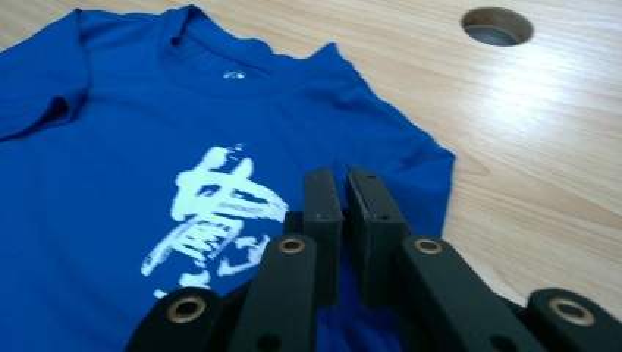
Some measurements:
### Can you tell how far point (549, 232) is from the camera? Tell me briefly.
Around 14.7 centimeters.

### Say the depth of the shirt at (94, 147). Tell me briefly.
Around 18.8 centimeters.

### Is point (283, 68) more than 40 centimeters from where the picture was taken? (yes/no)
No.

